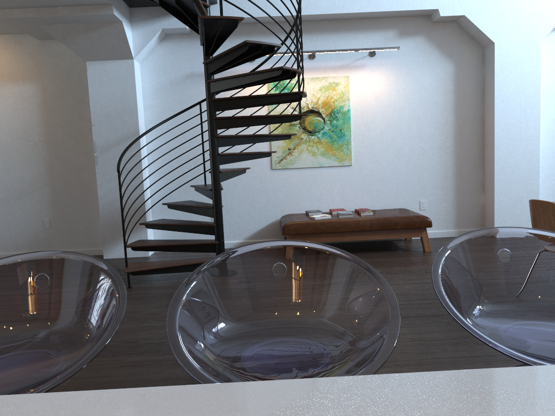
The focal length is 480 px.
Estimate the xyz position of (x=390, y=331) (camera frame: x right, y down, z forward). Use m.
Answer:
(0.24, 0.26, 1.03)

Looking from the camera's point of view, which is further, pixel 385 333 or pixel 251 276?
pixel 251 276

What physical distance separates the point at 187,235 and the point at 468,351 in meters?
4.44

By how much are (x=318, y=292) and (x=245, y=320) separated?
0.21m

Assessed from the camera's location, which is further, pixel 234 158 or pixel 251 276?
pixel 234 158

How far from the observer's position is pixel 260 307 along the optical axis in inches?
50.7

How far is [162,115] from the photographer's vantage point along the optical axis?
6452mm

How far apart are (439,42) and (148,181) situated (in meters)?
4.33

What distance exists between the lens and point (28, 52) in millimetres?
6331

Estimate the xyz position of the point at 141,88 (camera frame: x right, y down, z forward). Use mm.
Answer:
(-1806, -1583, 6367)

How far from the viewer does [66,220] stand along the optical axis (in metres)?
6.58

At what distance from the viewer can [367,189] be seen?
6615 millimetres

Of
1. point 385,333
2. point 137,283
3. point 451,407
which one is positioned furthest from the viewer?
point 137,283

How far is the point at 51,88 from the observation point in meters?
6.38

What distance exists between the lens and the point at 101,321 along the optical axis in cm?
122

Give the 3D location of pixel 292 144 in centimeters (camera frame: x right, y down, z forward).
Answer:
(21, -86, 652)

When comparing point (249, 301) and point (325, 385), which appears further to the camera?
point (249, 301)

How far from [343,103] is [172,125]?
7.63 ft

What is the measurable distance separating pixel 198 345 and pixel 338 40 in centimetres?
596

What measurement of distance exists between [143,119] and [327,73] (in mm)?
2529

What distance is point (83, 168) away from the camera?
6.51 metres

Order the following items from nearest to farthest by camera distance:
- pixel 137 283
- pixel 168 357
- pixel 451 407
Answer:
pixel 451 407 < pixel 168 357 < pixel 137 283

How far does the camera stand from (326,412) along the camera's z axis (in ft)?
2.39
